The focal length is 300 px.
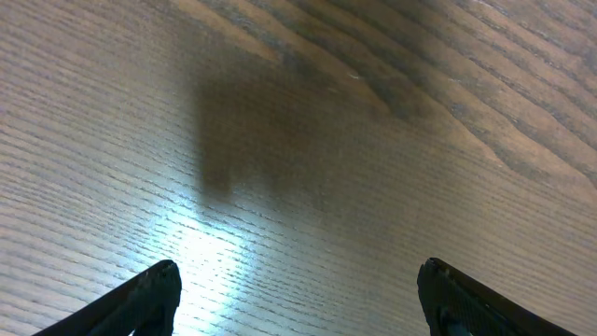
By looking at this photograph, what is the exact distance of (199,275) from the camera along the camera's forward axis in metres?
0.154

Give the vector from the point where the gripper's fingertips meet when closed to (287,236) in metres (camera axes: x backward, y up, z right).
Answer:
(-0.062, -0.002, -0.006)

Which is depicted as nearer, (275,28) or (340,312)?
(275,28)

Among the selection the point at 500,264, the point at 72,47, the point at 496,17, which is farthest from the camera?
the point at 500,264

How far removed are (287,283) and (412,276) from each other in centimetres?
7.1

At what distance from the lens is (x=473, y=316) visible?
6.8 centimetres

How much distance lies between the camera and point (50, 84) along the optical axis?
5.24 inches

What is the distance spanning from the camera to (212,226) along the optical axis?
0.152 meters

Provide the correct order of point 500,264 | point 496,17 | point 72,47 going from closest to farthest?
point 72,47, point 496,17, point 500,264

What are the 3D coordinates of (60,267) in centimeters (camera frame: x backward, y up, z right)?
(-14.4, -4.8, -11.6)

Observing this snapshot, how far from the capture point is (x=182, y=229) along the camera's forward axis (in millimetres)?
150

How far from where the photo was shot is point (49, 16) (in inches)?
5.10

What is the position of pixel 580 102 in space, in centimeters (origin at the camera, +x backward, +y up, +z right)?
(-17.0, 3.7, 15.9)

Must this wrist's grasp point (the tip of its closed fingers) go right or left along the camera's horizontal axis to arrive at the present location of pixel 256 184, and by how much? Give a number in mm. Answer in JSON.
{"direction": "left", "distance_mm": 21}

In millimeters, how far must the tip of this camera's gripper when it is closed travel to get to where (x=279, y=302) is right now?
78

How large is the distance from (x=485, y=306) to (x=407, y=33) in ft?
0.433

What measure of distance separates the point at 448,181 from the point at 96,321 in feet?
0.536

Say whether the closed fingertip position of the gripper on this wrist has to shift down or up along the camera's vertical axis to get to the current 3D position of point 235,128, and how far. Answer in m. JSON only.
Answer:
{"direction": "up", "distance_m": 0.053}

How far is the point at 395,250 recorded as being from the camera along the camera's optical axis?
0.549 ft

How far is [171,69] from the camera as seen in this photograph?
0.457ft

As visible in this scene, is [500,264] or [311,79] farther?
[500,264]

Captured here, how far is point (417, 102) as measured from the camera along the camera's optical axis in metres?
0.157

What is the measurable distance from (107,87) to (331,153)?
109 millimetres

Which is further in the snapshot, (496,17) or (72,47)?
(496,17)

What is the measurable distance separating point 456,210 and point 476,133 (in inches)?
1.71

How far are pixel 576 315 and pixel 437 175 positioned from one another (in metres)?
0.136

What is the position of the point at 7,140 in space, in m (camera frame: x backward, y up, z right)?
(-0.134, 0.012, -0.131)
